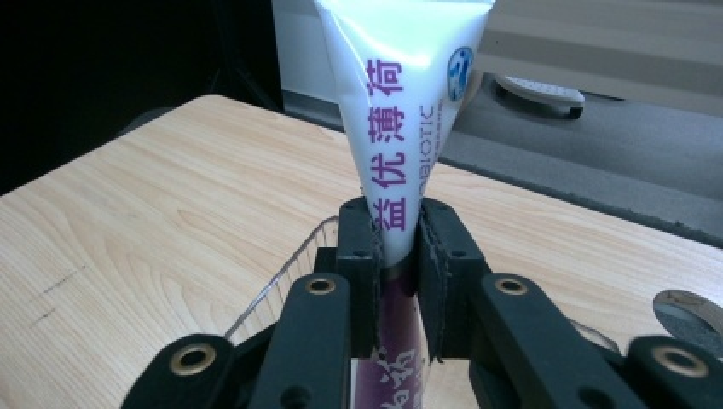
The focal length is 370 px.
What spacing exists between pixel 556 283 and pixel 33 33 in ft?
4.48

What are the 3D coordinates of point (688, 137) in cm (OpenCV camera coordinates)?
(135.8, -27.8, 152.7)

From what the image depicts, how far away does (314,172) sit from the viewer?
371 millimetres

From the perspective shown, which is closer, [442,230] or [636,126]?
[442,230]

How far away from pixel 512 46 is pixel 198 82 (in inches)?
47.52

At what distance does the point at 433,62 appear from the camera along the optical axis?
7.9cm

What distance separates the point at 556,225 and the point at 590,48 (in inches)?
39.61

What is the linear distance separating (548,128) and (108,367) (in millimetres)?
1710

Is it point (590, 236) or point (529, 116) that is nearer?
point (590, 236)

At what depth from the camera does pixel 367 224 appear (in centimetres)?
8.9

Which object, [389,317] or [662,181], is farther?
[662,181]

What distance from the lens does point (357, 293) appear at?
0.252 ft

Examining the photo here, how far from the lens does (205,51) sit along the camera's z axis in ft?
4.83

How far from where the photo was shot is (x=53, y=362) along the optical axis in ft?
0.74

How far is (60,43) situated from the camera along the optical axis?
41.79 inches

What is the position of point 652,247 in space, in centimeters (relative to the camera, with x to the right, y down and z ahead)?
(23.3, 3.5, 29.4)

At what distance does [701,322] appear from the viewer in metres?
0.25
